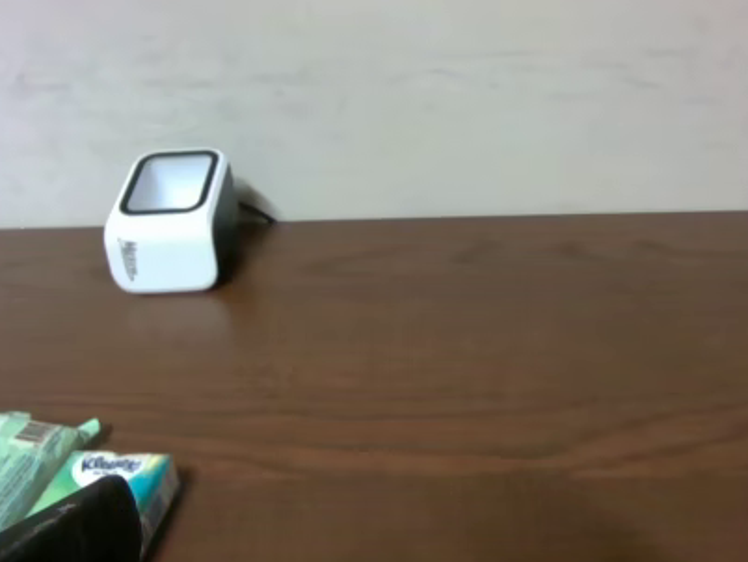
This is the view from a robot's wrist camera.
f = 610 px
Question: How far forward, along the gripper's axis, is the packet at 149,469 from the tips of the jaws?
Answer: Estimated 6.3 inches.

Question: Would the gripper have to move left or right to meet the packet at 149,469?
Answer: From what I can see, left.

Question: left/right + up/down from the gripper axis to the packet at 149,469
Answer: The gripper should go 5.5 inches to the left and 4.8 inches down.

